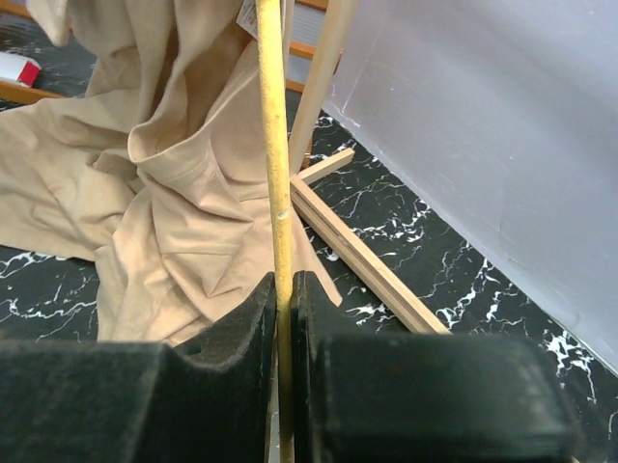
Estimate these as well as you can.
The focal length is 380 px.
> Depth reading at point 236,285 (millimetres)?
around 379 mm
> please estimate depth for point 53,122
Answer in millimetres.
around 397 mm
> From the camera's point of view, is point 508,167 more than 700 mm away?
no
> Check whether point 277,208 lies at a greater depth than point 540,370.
yes
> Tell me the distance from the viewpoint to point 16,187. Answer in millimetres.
around 378 mm
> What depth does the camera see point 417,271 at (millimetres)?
around 504 mm
